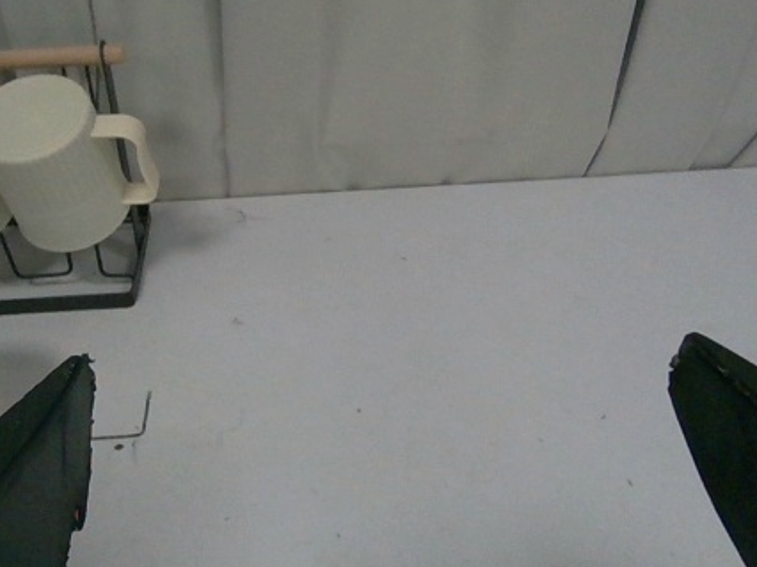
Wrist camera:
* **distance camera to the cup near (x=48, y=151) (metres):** 0.42
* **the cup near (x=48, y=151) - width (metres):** 0.09
